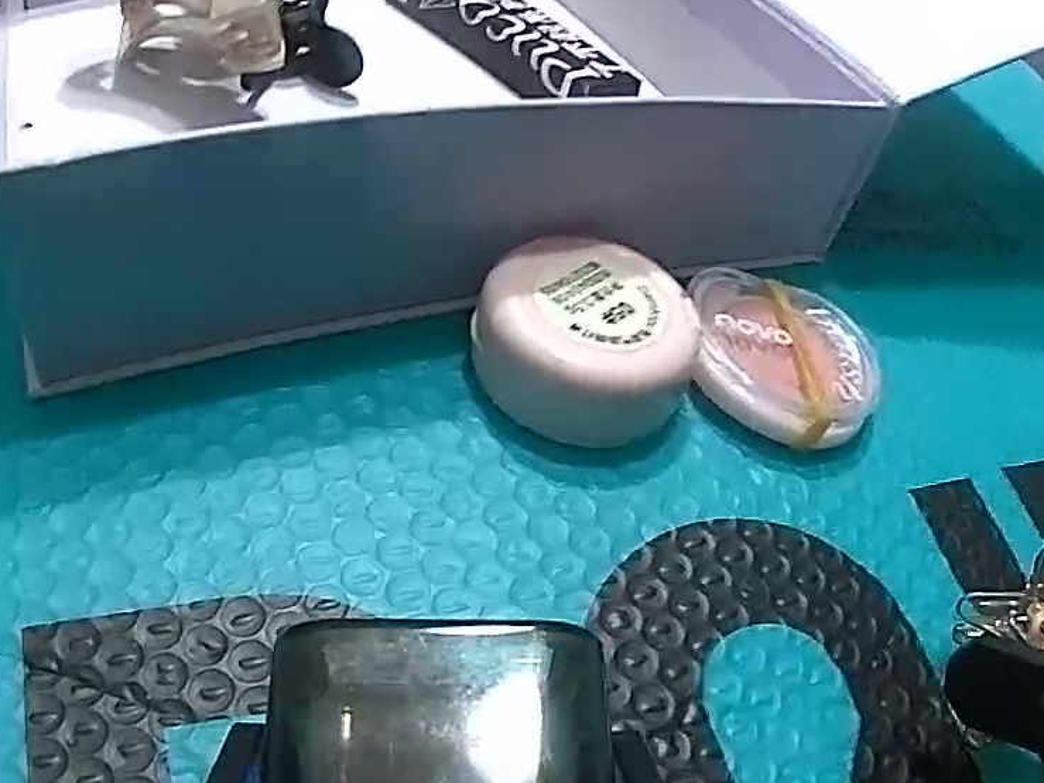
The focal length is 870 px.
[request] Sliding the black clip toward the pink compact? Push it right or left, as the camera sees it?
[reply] Right
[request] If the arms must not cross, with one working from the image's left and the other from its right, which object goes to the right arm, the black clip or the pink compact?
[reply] The pink compact
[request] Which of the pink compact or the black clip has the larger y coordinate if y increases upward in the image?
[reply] The black clip
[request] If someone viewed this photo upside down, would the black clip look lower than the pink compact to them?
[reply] Yes
